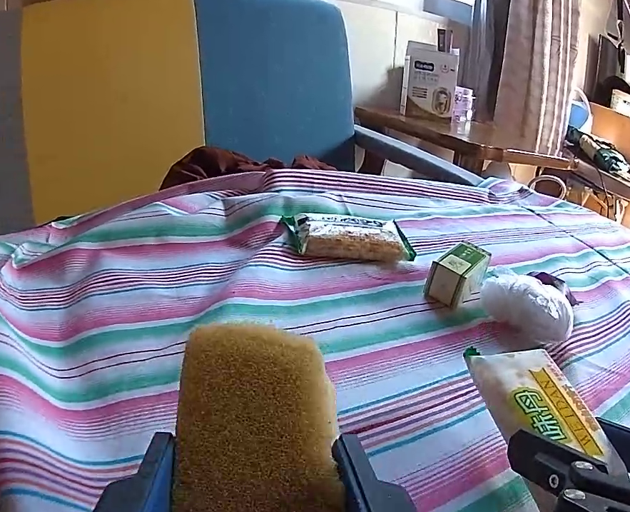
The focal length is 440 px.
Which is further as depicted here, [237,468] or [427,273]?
[427,273]

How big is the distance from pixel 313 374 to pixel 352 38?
4.564ft

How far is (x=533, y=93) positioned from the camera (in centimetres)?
143.7

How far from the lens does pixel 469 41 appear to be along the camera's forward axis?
1496 millimetres

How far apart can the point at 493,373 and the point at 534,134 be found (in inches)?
62.79

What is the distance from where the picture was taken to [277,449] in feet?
0.338

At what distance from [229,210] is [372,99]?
1.137 m

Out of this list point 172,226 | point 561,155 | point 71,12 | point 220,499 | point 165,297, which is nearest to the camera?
point 220,499

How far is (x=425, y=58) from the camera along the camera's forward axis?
46.33 inches

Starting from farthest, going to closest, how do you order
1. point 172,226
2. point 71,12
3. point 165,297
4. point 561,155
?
point 561,155 > point 71,12 > point 172,226 > point 165,297

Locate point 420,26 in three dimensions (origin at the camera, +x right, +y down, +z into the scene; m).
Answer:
(0.396, -0.828, 1.390)

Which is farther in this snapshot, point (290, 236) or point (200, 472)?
point (290, 236)

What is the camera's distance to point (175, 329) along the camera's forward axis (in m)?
0.260

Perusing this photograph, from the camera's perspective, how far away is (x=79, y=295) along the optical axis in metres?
0.284

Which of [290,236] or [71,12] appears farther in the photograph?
[71,12]

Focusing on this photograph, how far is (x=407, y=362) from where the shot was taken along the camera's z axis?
0.262 m

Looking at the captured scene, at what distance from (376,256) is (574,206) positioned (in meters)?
0.580

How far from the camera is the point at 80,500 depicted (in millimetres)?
134

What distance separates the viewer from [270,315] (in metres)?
0.286

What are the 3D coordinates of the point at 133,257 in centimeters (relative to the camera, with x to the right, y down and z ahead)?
(-14.6, -0.2, 33.6)

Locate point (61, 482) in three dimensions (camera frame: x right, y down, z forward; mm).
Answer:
(-101, 89, 137)

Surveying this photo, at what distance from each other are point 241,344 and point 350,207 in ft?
1.169

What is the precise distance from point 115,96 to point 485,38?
1.329 metres
